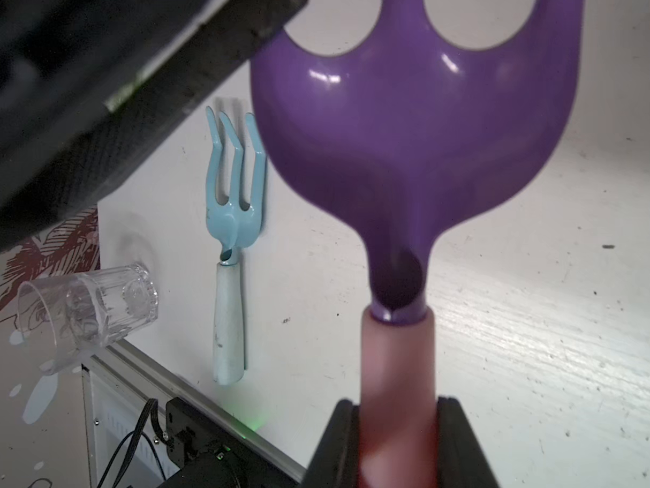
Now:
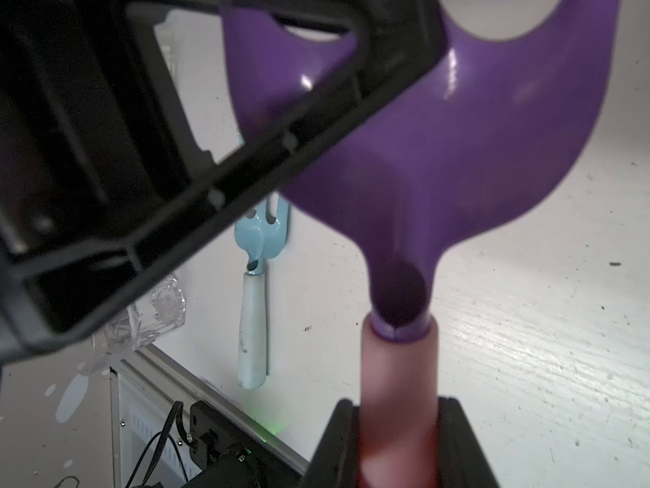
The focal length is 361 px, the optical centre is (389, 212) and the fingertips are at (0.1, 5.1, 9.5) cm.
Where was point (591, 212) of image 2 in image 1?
[584, 192]
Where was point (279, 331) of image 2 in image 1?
[257, 324]
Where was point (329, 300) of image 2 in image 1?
[308, 291]
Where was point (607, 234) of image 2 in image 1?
[600, 215]
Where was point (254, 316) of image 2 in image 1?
[229, 309]
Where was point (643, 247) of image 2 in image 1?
[638, 228]
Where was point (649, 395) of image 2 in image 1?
[643, 382]
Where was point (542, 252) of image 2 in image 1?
[531, 236]
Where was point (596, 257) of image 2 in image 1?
[589, 239]
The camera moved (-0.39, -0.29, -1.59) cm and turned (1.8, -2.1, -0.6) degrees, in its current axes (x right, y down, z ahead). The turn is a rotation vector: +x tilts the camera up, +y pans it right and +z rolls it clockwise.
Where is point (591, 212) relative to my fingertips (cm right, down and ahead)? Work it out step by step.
Same point in image 1: (584, 192)
Lens distortion: small
Corrected for the turn = (584, 192) rotated by (-1.8, 2.1, 0.6) degrees = (601, 205)
Parallax in x = 601 - 591 = 10 px
Pixels from centre = 601 - 389 = 212 px
Depth = (focal length * move right - pixels from centre * move ahead) / parallax = (361 * (-0.39) - 212 * (-1.59)) / 10 = (-140.79 - (-337.08)) / 10 = 196.29 / 10 = 19.6 cm
Right of the camera = (x - centre x) * depth / focal length = (591 - 389) * 19.6 / 361 = 11.0 cm
Down from the camera = (y - centre y) * depth / focal length = (212 - 212) * 19.6 / 361 = 0.0 cm
From the fingertips = (right, down, depth) - fingertips = (11.0, 0.0, 19.6) - (0.1, 5.1, 9.5) = (10.9, -5.1, 10.1) cm
If I closed now, would that point be between the fingertips? no
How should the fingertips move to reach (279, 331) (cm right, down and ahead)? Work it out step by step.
Same point in image 1: (257, 324)
Lens distortion: small
Corrected for the turn = (257, 324) rotated by (-1.8, 2.1, 0.6) degrees = (269, 334)
Parallax in x = 269 - 279 = -10 px
Pixels from centre = 269 - 389 = -120 px
Depth = (focal length * move right - pixels from centre * move ahead) / parallax = (361 * (-0.39) - (-120) * (-1.59)) / (-10) = (-140.79 - 190.8) / (-10) = -331.59 / (-10) = 33.2 cm
Right of the camera ≈ -10.2 cm
Down from the camera ≈ 10.2 cm
From the fingertips = (right, down, depth) - fingertips = (-10.2, 10.2, 33.2) - (0.1, 5.1, 9.5) = (-10.3, 5.1, 23.7) cm
If I closed now, would that point be between the fingertips? no
